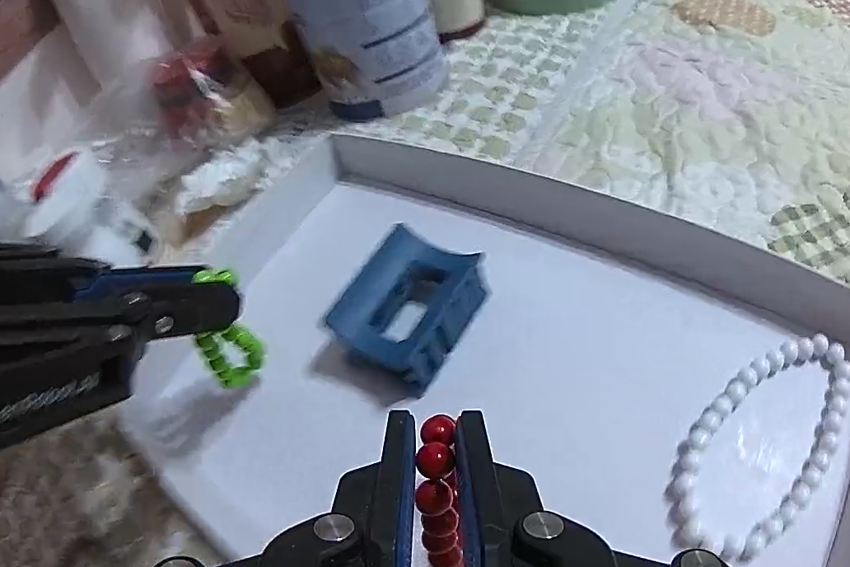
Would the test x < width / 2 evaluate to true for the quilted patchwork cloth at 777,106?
no
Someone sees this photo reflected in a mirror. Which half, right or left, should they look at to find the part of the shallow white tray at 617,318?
left
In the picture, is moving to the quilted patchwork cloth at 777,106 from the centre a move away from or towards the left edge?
away from
